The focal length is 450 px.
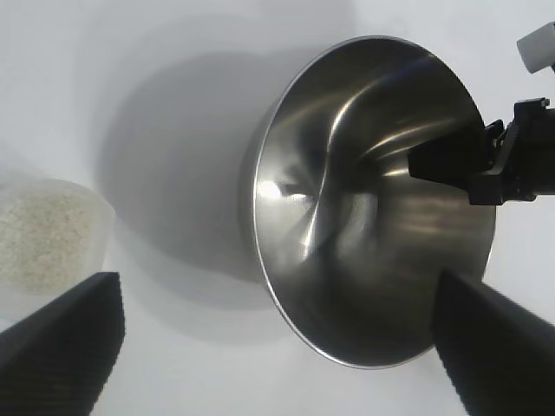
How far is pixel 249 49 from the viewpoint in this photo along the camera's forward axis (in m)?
0.359

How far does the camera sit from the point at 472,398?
105 millimetres

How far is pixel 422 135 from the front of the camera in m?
0.337

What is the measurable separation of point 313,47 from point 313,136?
0.285 feet

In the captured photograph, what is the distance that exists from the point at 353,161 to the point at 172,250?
0.515 ft

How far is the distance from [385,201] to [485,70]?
0.191 meters

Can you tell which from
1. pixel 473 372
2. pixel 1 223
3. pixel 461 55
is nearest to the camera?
pixel 473 372

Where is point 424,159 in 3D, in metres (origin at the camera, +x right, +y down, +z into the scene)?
(0.105, -0.027, 0.334)

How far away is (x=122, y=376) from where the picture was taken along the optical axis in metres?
0.310

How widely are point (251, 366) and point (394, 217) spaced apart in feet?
0.533

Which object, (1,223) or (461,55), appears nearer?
(1,223)

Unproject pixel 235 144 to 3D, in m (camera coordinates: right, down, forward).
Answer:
(-0.037, -0.041, 0.350)

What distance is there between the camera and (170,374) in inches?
12.75

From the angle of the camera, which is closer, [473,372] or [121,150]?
[473,372]

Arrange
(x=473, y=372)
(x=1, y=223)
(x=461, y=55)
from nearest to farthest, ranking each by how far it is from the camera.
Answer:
(x=473, y=372) → (x=1, y=223) → (x=461, y=55)

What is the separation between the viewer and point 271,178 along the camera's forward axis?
0.346 metres

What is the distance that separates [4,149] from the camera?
28.5 centimetres

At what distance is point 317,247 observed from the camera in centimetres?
36.0

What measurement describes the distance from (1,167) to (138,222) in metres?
0.090

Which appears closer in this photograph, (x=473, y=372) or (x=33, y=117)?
(x=473, y=372)

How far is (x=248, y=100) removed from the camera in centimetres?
35.6

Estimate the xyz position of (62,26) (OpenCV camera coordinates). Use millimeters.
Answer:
(-147, -114, 303)

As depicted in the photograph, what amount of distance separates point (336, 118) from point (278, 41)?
0.282ft
